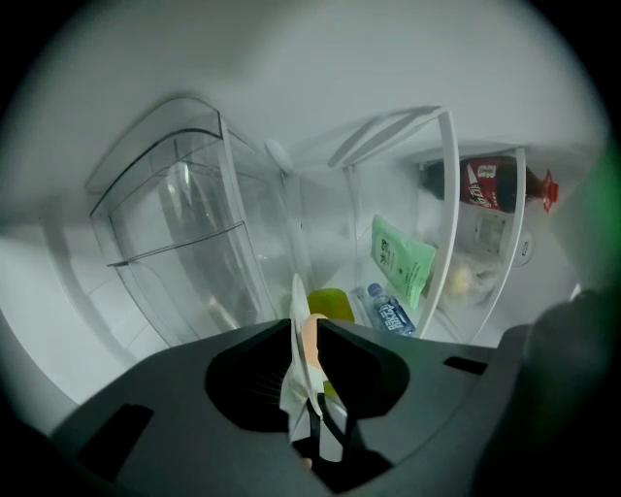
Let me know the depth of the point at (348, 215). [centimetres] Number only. 36.6
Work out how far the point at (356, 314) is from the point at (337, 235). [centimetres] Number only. 22.6
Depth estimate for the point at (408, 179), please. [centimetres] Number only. 32.5
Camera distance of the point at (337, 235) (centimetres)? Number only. 38.4
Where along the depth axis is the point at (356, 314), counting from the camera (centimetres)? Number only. 37.9
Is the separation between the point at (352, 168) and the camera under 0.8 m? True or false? true
